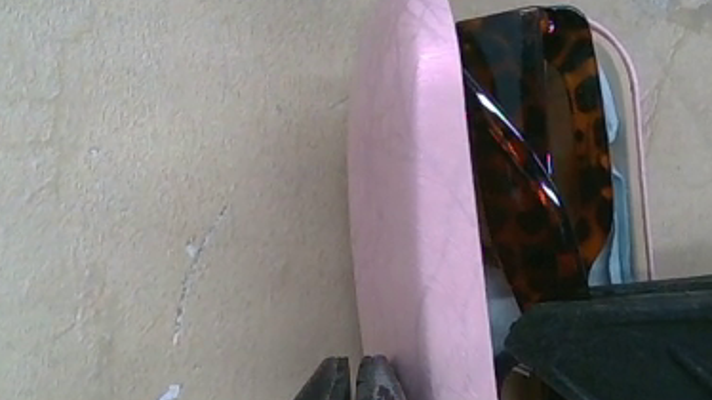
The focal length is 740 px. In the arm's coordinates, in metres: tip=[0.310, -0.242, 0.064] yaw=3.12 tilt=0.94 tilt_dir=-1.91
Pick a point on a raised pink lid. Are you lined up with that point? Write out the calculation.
Raised pink lid: at (417, 223)
Spot straight below the gripper: (289, 350)
Error right in the image ≈ 0.006 m
Error up in the image ≈ 0.028 m
Image right, in the arm's axes = (cos(yaw), sin(yaw)) = (cos(3.12), sin(3.12)) = (-1.000, 0.022)
Image up, in the arm's axes = (-sin(yaw), cos(yaw)) = (-0.022, -1.000)
Move = error right × image right + error up × image up = 0.006 × (-1.000, 0.022) + 0.028 × (-0.022, -1.000) = (-0.007, -0.028) m
Goal = tip + move = (0.310, -0.242) + (-0.007, -0.028) = (0.303, -0.270) m
Distance to move = √((-0.007)² + (-0.028)²) = 0.029 m
Lined up (within 0.02 m)? 0.029 ≥ 0.02, so no
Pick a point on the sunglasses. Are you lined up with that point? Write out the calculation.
Sunglasses: at (541, 147)
Spot straight below the gripper: (289, 350)
Error right in the image ≈ 0.044 m
Error up in the image ≈ 0.048 m
Image right, in the arm's axes = (cos(yaw), sin(yaw)) = (cos(3.12), sin(3.12)) = (-1.000, 0.022)
Image up, in the arm's axes = (-sin(yaw), cos(yaw)) = (-0.022, -1.000)
Move = error right × image right + error up × image up = 0.044 × (-1.000, 0.022) + 0.048 × (-0.022, -1.000) = (-0.045, -0.047) m
Goal = tip + move = (0.310, -0.242) + (-0.045, -0.047) = (0.265, -0.289) m
Distance to move = √((-0.045)² + (-0.047)²) = 0.065 m
Lined up (within 0.02 m)? 0.065 ≥ 0.02, so no
